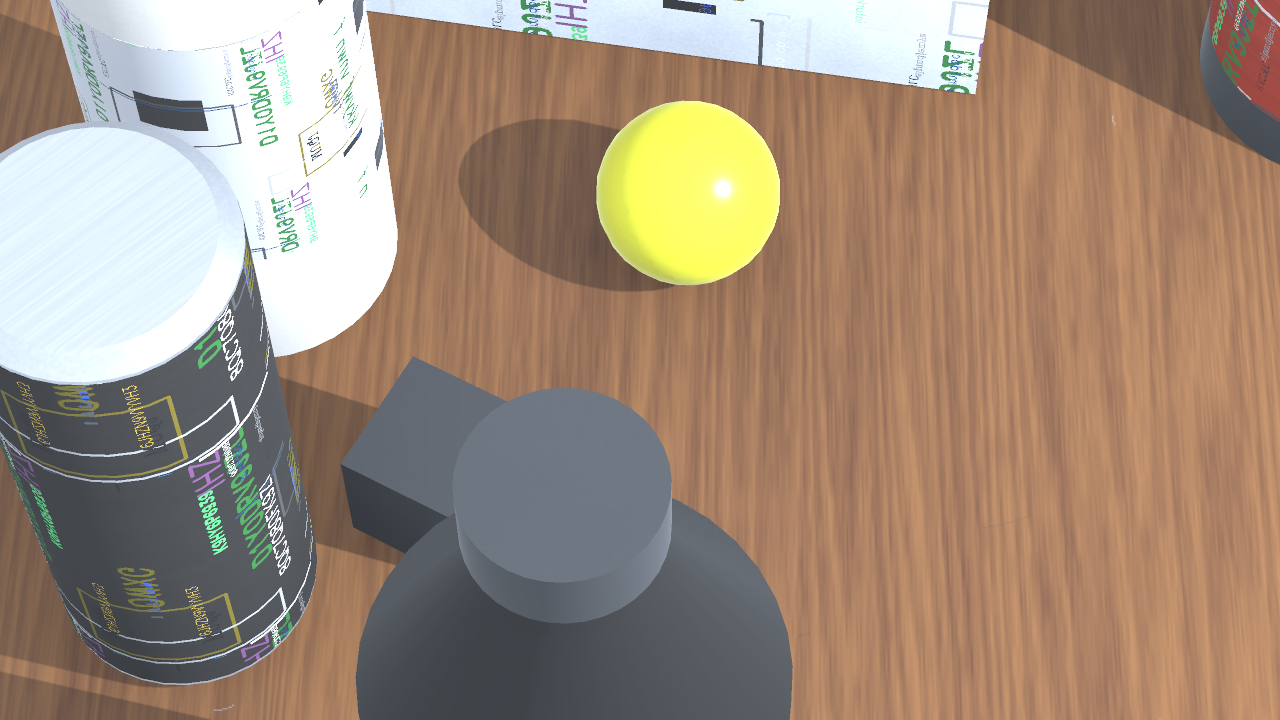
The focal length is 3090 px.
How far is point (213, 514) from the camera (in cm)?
57.2
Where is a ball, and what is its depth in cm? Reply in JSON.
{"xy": [688, 193], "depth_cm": 64.8}
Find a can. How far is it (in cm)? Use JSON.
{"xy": [147, 404], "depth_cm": 53.0}
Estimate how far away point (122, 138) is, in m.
0.539
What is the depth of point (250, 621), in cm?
61.5
